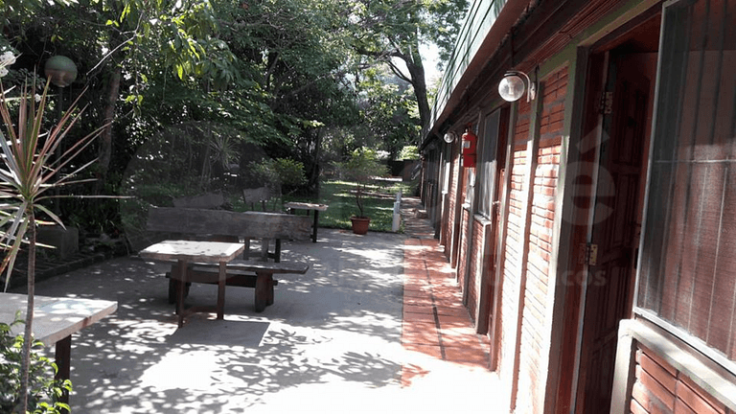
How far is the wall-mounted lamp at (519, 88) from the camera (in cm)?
395.3
